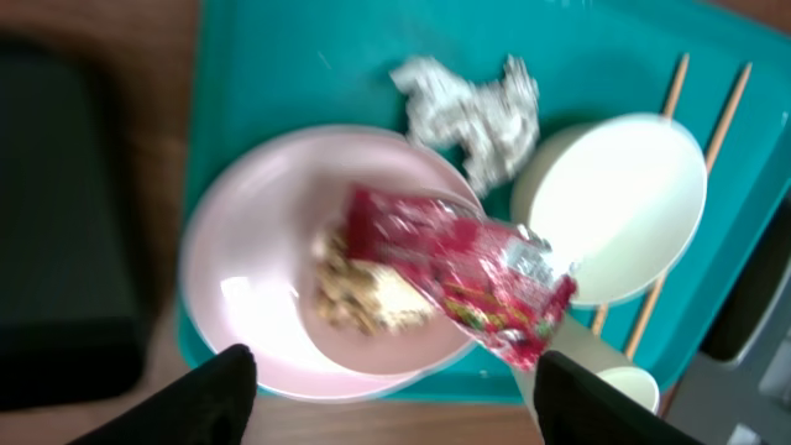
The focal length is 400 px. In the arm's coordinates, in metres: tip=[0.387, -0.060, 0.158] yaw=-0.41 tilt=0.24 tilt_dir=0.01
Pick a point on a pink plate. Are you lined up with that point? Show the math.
Pink plate: at (276, 197)
Spot straight below the gripper: (348, 224)
Gap right in the image: about -0.035 m
Gap up in the image: about -0.001 m
Image right, in the arm's axes = (cos(yaw), sin(yaw)) = (cos(-0.41), sin(-0.41)) = (0.917, -0.399)
Image up, in the arm's axes = (-sin(yaw), cos(yaw)) = (0.399, 0.917)
Move = gap right * image right + gap up * image up = -0.035 * (0.917, -0.399) + (-0.001) * (0.399, 0.917) = (-0.032, 0.013) m
New position = tip + move = (0.387, -0.060) + (-0.032, 0.013) = (0.355, -0.047) m
Distance to move = sqrt((-0.032)^2 + 0.013^2) = 0.035 m
Lined up (within 0.02 m)? 0.035 >= 0.02, so no
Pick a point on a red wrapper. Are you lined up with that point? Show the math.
Red wrapper: at (478, 265)
Spot straight below the gripper: (348, 224)
Gap right in the image: about 0.070 m
Gap up in the image: about -0.031 m
Image right, in the arm's axes = (cos(yaw), sin(yaw)) = (cos(-0.41), sin(-0.41)) = (0.917, -0.399)
Image up, in the arm's axes = (-sin(yaw), cos(yaw)) = (0.399, 0.917)
Move = gap right * image right + gap up * image up = 0.070 * (0.917, -0.399) + (-0.031) * (0.399, 0.917) = (0.052, -0.056) m
New position = tip + move = (0.387, -0.060) + (0.052, -0.056) = (0.439, -0.116) m
Distance to move = sqrt(0.052^2 + (-0.056)^2) = 0.076 m
Lined up (within 0.02 m)? 0.076 >= 0.02, so no
